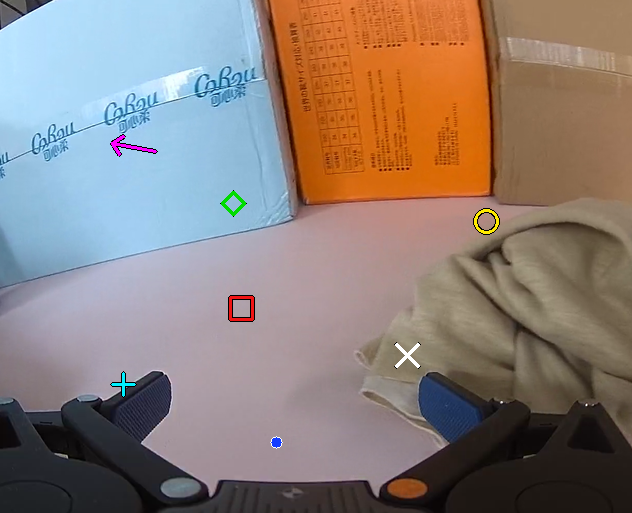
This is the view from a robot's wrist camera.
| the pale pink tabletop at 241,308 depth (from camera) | 0.259 meters |
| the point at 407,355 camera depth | 0.176 meters |
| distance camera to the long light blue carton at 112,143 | 0.311 meters |
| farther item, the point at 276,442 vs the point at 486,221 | the point at 486,221 |
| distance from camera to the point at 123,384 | 0.201 meters |
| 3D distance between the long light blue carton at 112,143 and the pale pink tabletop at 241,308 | 0.202 meters |
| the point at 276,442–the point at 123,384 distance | 0.106 meters |
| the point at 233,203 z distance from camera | 0.357 meters |
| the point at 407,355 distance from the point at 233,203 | 0.238 meters |
